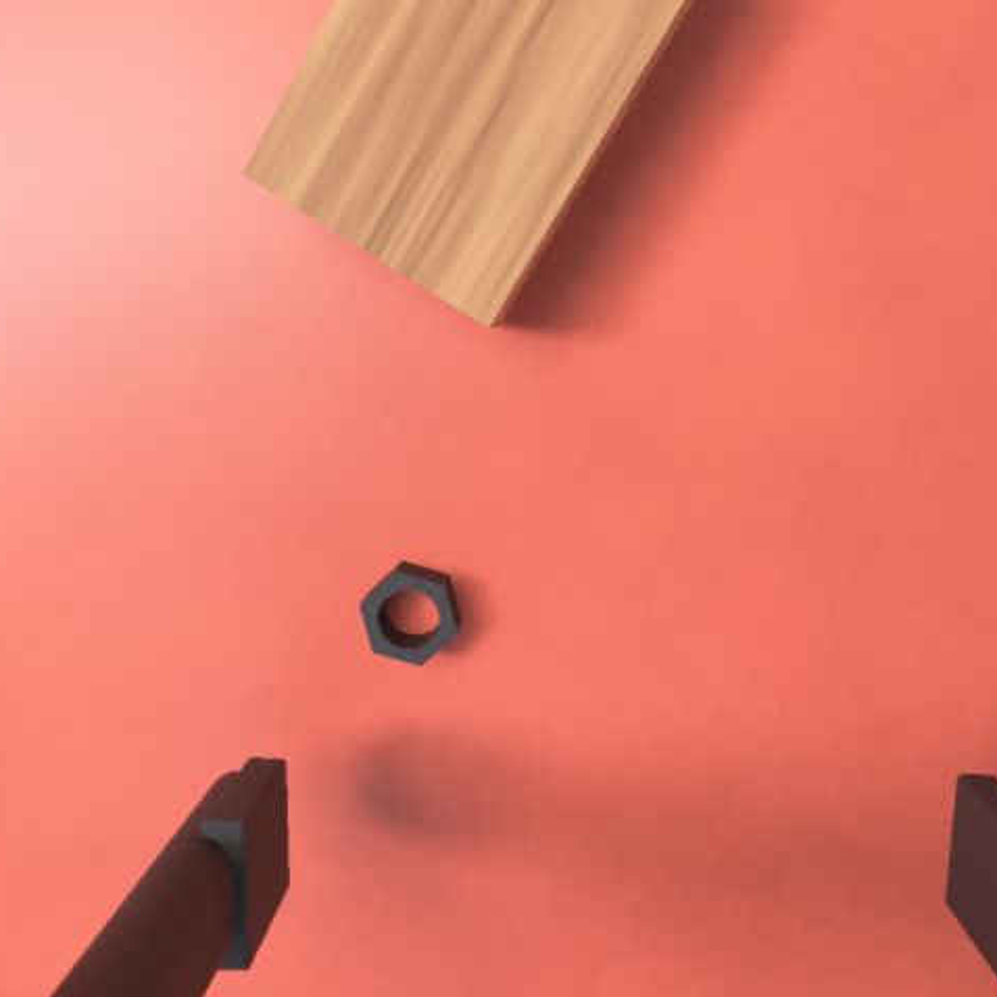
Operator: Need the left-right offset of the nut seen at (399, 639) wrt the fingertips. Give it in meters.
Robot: It comes to 0.032 meters to the left.
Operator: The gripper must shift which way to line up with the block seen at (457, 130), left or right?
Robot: I'd say left.
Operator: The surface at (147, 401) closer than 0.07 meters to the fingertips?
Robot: No
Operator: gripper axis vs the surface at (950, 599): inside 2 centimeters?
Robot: No
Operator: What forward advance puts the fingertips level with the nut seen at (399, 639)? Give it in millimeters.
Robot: Around 15 millimeters to go.
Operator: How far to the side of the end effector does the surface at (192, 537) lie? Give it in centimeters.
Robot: Estimate: 6.3 centimeters to the left.
